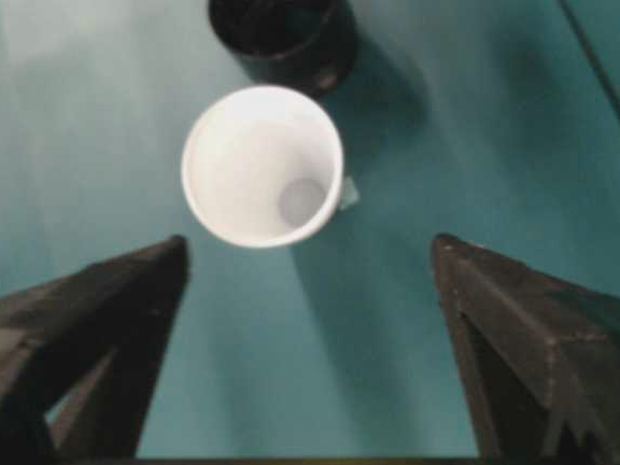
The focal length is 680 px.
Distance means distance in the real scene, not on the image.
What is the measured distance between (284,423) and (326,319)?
6.1 cm

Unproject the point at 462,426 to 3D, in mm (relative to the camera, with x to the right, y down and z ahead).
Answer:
(78, 100, 340)

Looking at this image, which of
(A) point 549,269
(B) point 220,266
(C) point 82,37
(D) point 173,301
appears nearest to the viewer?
(D) point 173,301

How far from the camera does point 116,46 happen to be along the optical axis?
44.9cm

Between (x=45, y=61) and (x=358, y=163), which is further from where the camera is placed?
(x=45, y=61)

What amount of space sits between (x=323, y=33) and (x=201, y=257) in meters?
0.14

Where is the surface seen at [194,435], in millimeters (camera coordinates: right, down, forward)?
(-65, 114, 377)

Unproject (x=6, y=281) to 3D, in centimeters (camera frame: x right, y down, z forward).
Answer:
(-19.2, 3.1, 43.0)

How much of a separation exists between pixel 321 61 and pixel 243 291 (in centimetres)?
13.5

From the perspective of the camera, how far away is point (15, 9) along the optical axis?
47.9cm

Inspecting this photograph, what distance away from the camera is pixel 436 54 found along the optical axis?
388 mm

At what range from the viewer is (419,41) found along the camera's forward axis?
39.3cm

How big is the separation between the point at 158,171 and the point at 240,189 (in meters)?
0.08

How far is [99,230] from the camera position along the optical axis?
0.42m

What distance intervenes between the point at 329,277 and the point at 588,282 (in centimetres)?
13.7

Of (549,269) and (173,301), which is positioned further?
(549,269)

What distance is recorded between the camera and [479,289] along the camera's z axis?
0.309 feet

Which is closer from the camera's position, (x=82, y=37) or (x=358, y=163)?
(x=358, y=163)

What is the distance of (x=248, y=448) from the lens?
0.37 metres

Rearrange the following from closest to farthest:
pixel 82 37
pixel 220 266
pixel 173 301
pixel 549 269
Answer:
pixel 173 301 < pixel 549 269 < pixel 220 266 < pixel 82 37

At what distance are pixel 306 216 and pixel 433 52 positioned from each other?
12.0 centimetres

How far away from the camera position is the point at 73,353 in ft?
0.25

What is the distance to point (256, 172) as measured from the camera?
1.234 feet
